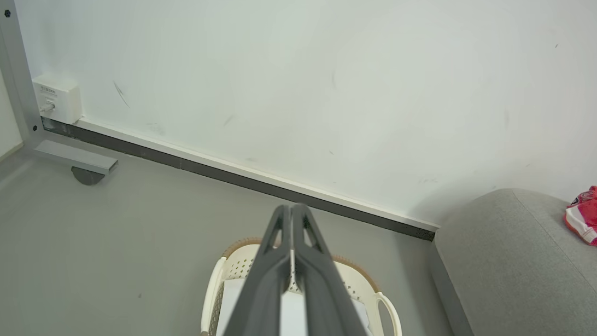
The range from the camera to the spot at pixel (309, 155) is 0.74 m.
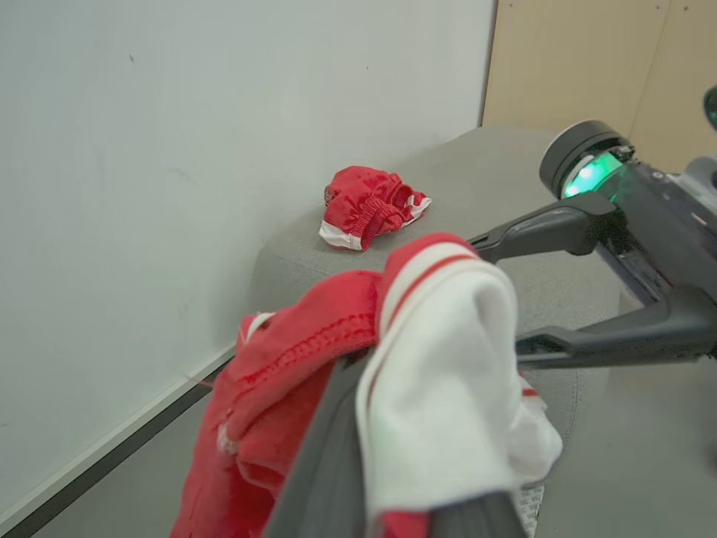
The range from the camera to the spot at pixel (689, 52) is 1.14 m.
